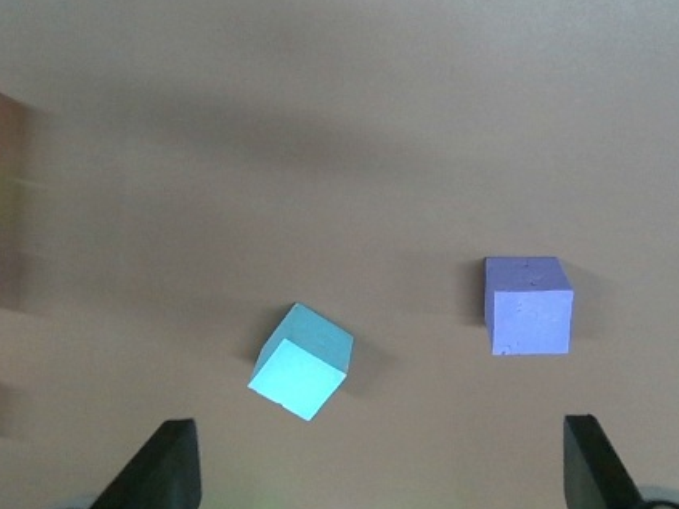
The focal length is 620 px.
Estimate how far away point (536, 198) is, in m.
0.515
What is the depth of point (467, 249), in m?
0.532
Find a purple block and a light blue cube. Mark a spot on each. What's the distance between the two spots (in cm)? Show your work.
Purple block: pixel (528, 293), depth ≈ 48.3 cm
Light blue cube: pixel (304, 360), depth ≈ 50.4 cm
Offset across the image ≈ 18.8 cm
Depth offset = 50.4 - 48.3 = 2.1 cm
Straight-line distance = √(offset across the image² + depth offset²) = √(18.8² + 2.1²) = 18.9 cm
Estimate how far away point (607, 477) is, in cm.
11.9
